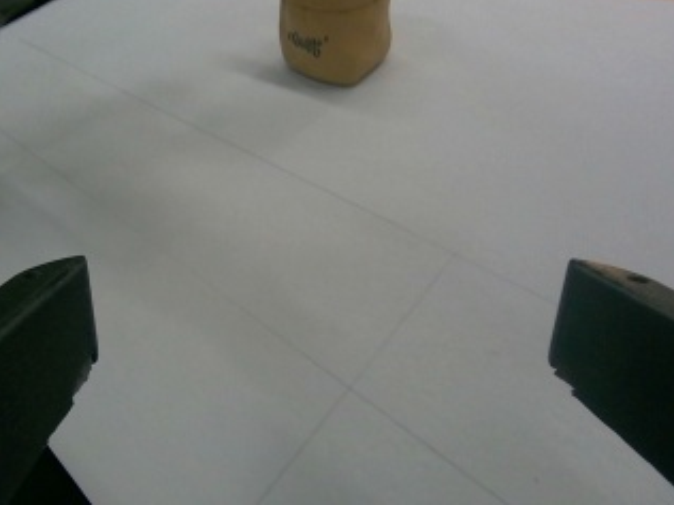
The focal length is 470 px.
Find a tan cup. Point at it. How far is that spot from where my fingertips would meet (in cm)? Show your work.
Where the fingertips would meet: at (315, 275), depth ≈ 11.2 cm
Tan cup: at (333, 24), depth ≈ 31.0 cm
Forward = object depth - fingertip depth = 31.0 - 11.2 = 19.8 cm
Right of the fingertips ≈ 2.8 cm
Down from the fingertips ≈ -15.7 cm
Straight-line distance = sqrt(forward^2 + right^2 + down^2) = sqrt(19.8^2 + 2.8^2 + (-15.7)^2) = 25.4 cm
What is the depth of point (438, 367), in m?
0.210
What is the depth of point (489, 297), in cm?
22.6
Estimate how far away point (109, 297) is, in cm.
26.3
